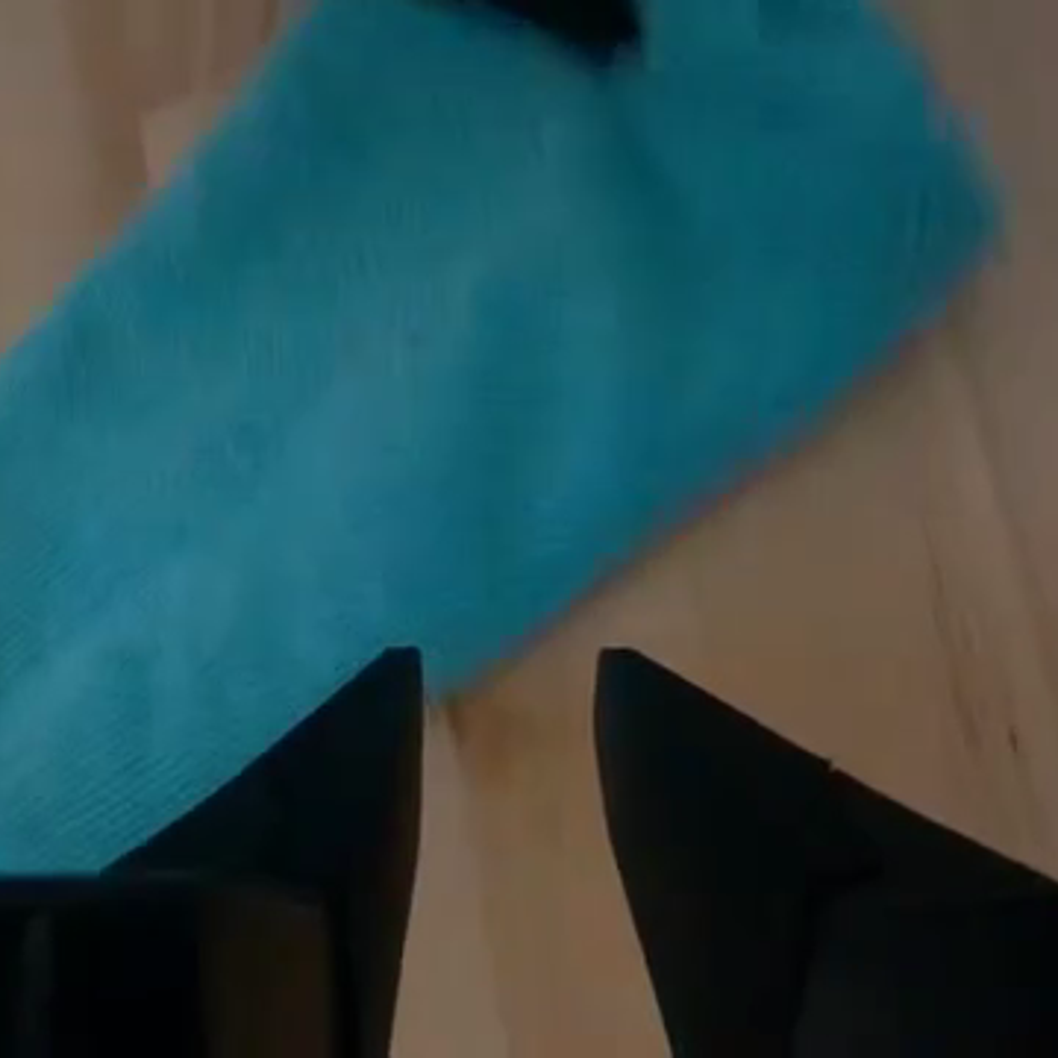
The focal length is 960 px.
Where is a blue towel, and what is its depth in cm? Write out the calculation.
Pixel: (509, 277)
Edge pixels: (206, 145), (552, 617)
Span in the image = √((552 − 206)² + (617 − 145)²) = 585 px
Real span ≈ 10.4 cm
Depth = focal length × real span / span in the image = 960 × 10.4 / 585 = 17.1 cm
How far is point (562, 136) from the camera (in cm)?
15.3
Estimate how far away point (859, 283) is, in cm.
14.1
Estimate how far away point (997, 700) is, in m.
0.138
